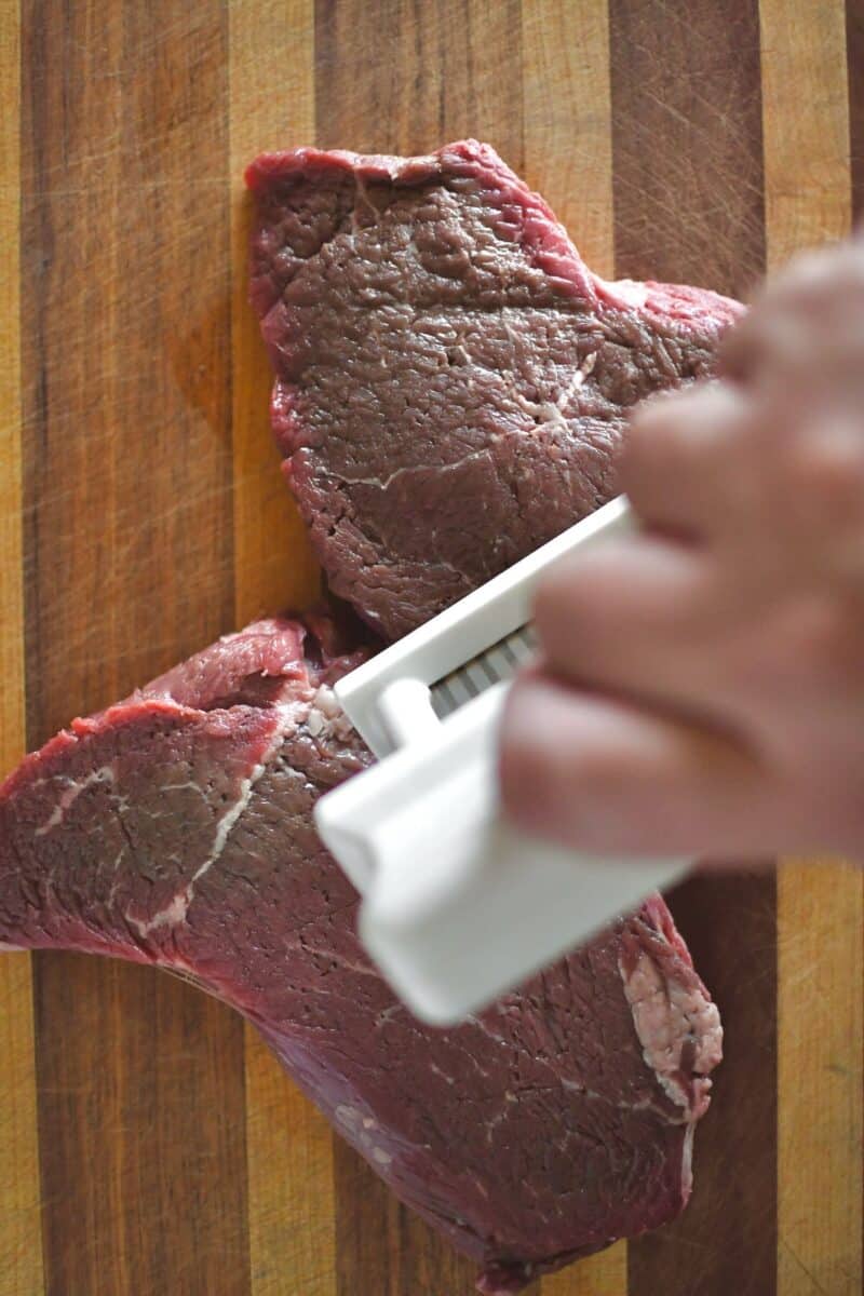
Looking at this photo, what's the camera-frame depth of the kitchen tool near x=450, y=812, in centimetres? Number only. 43.0
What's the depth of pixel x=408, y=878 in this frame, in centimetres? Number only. 42.0
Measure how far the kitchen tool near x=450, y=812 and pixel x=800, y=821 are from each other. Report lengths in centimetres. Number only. 8.4
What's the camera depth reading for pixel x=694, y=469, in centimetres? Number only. 38.5
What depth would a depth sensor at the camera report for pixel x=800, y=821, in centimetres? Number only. 38.9
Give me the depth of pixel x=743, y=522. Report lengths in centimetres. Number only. 38.1
